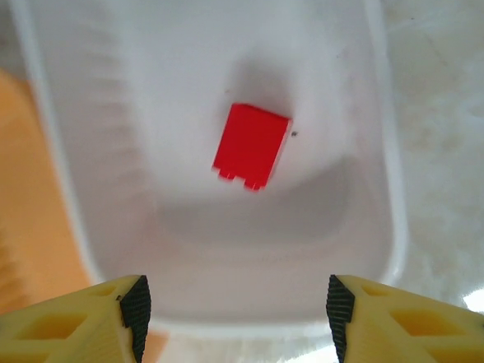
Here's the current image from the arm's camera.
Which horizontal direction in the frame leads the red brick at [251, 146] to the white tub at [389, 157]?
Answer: right
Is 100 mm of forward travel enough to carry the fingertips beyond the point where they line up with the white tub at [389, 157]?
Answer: yep
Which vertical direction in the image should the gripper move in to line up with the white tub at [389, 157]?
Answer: up
